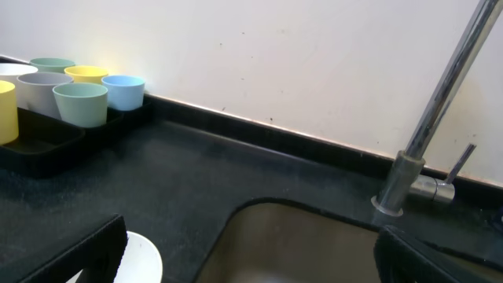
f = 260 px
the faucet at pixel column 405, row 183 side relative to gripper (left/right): right
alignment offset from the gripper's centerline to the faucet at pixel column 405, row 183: right 22 centimetres / down 15 centimetres
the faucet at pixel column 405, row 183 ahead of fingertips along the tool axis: 23 centimetres
